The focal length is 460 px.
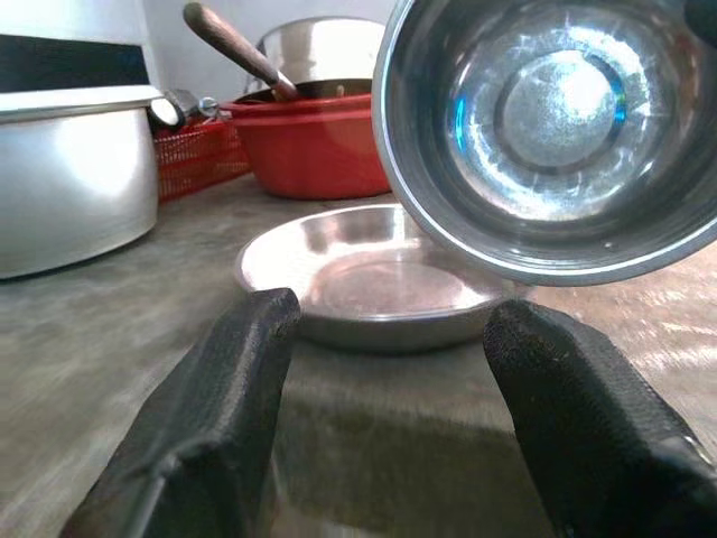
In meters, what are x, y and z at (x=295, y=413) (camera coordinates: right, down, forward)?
(-0.028, 0.059, 0.181)

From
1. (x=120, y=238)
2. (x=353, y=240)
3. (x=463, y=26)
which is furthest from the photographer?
(x=120, y=238)

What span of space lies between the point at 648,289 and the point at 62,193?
1.270 ft

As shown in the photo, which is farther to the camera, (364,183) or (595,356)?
(364,183)

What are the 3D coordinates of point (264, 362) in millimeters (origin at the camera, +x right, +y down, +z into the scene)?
(-16, 16, 74)

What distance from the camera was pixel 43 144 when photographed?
304 millimetres

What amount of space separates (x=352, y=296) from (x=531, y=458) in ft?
0.620

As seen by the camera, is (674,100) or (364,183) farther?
(364,183)

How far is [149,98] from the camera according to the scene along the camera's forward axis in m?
0.365

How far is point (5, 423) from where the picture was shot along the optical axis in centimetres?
18.2

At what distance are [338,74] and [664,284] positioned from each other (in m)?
0.361

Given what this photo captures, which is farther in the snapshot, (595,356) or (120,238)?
(120,238)

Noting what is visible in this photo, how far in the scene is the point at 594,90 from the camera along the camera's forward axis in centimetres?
20.1

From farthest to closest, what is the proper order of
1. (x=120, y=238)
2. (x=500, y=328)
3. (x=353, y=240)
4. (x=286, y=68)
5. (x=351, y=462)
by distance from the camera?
(x=286, y=68) → (x=120, y=238) → (x=353, y=240) → (x=351, y=462) → (x=500, y=328)

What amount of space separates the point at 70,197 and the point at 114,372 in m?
0.185

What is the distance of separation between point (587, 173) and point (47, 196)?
0.345m

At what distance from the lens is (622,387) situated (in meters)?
0.064

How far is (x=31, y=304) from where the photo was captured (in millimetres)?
294

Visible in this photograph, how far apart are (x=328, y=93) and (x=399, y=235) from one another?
0.205 metres

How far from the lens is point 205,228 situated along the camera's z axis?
43.8 cm

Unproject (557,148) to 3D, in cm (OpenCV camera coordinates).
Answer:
(9.1, -5.5, 21.4)

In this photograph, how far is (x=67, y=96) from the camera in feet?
0.986

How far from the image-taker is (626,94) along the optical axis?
19.6cm
